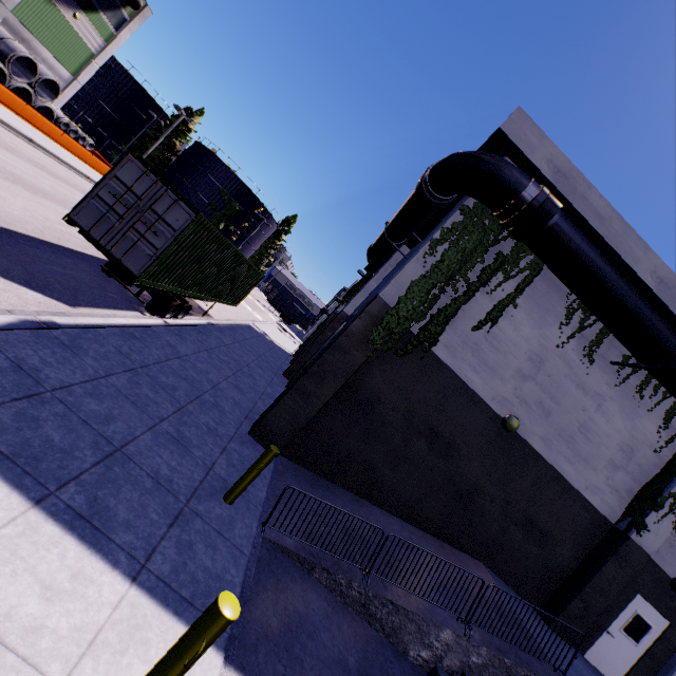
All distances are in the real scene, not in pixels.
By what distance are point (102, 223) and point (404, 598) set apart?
10.6 meters

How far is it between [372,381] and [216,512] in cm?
523

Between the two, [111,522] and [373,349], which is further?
[373,349]

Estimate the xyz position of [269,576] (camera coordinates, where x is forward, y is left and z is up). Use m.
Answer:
(5.14, 1.04, -3.62)

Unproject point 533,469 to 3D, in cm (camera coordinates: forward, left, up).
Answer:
(989, -573, -385)

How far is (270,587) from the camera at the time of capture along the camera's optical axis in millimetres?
4957

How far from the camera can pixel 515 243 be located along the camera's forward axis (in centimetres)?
952

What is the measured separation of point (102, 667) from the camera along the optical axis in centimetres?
276

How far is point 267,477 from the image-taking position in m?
7.57

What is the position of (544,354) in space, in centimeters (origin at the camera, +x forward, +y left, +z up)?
(976, -596, -47)

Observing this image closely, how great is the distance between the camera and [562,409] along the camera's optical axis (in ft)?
32.4

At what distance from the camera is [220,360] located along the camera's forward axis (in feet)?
39.7

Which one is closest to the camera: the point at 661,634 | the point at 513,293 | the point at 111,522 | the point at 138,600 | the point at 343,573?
the point at 138,600

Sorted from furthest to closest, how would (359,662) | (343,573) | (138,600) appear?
(343,573) → (359,662) → (138,600)

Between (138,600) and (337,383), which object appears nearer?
(138,600)

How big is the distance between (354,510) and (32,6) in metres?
42.6

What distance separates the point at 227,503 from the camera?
572 cm

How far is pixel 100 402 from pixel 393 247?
13.7 meters

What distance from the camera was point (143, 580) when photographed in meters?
3.58

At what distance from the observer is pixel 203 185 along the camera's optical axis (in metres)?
51.6

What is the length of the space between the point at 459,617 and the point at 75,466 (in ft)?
23.4

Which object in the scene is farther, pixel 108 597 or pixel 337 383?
pixel 337 383

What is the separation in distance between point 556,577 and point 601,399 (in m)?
5.47
